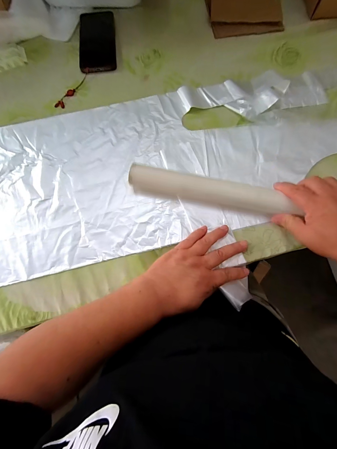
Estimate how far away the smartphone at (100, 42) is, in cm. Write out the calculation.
Edges: (95, 12), (98, 72)
Physical size parallel to the image plane ≈ 13.1 cm
Size in the image = √((98 - 95)² + (72 - 12)²) = 60 px
Focal length ≈ 220 px
Depth = focal length · physical size / size in the image = 220 · 13.1 / 60 = 48.0 cm
